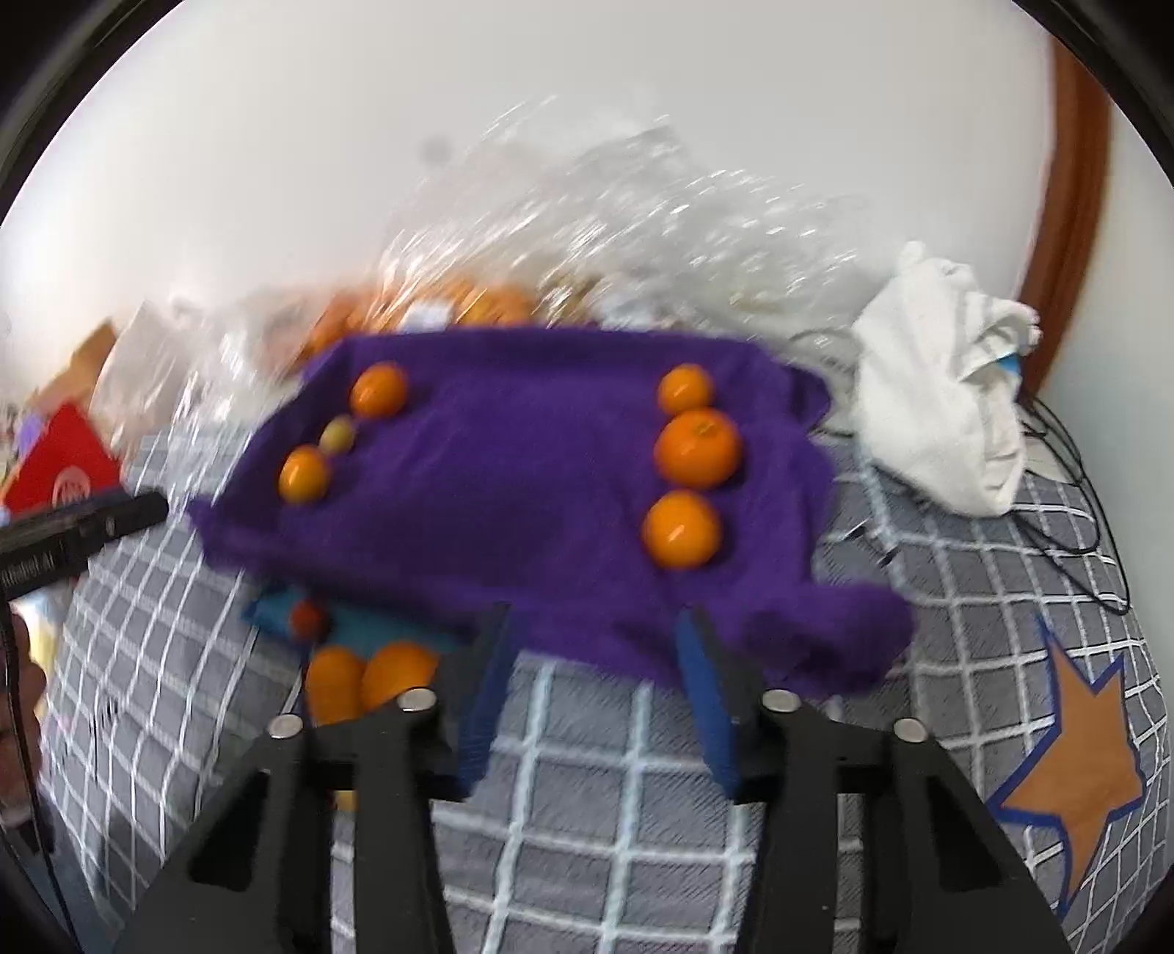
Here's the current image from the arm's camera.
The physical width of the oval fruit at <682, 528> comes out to 3.6 cm.
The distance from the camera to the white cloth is 19.6 cm.
